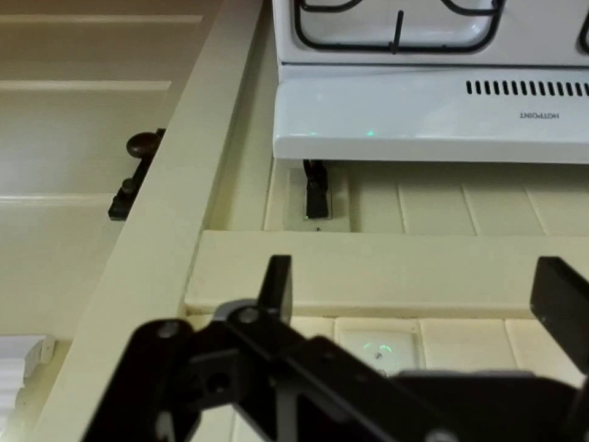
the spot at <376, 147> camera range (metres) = 0.502
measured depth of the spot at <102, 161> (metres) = 0.810
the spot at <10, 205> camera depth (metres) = 0.737
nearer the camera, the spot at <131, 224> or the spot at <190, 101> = spot at <131, 224>
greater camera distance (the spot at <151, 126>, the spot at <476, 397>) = spot at <151, 126>
